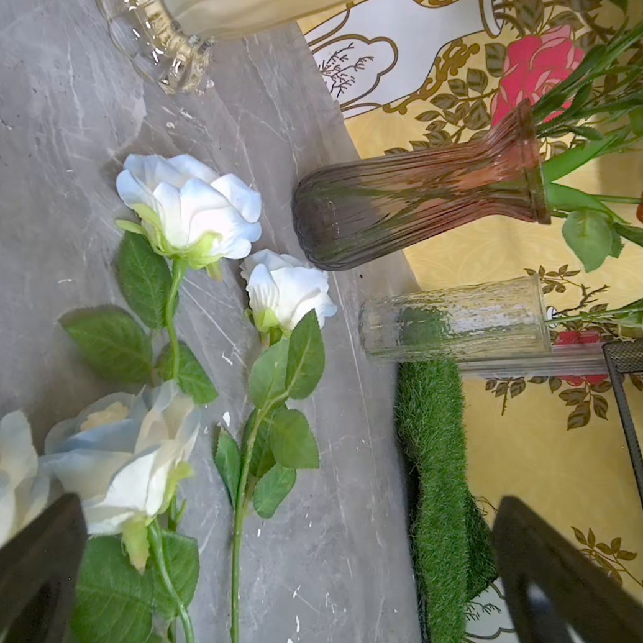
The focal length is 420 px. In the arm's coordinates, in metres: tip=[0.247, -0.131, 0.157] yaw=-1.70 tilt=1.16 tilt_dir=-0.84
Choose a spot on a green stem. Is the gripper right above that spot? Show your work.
Green stem: pixel (164, 574)
Going straight down, the gripper lands at: (42, 482)
Error right in the image ≈ 0.078 m
Error up in the image ≈ -0.048 m
Image right, in the arm's axes = (cos(yaw), sin(yaw)) = (cos(-1.70), sin(-1.70)) = (-0.129, -0.992)
Image up, in the arm's axes = (-sin(yaw), cos(yaw)) = (0.992, -0.129)
Move = error right × image right + error up × image up = 0.078 × (-0.129, -0.992) + (-0.048) × (0.992, -0.129) = (-0.058, -0.071) m
Target = tip + move = (0.247, -0.131) + (-0.058, -0.071) = (0.189, -0.202) m
Distance to move = √((-0.058)² + (-0.071)²) = 0.092 m
Lined up (within 0.02 m)? 0.092 ≥ 0.02, so no
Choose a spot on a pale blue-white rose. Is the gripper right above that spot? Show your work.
Pale blue-white rose: pixel (198, 209)
Going straight down, the gripper lands at: (42, 482)
Error right in the image ≈ 0.060 m
Error up in the image ≈ 0.126 m
Image right, in the arm's axes = (cos(yaw), sin(yaw)) = (cos(-1.70), sin(-1.70)) = (-0.129, -0.992)
Image up, in the arm's axes = (-sin(yaw), cos(yaw)) = (0.992, -0.129)
Move = error right × image right + error up × image up = 0.060 × (-0.129, -0.992) + 0.126 × (0.992, -0.129) = (0.117, -0.076) m
Target = tip + move = (0.247, -0.131) + (0.117, -0.076) = (0.364, -0.207) m
Distance to move = √(0.117² + (-0.076)²) = 0.140 m
Lined up (within 0.02 m)? 0.140 ≥ 0.02, so no
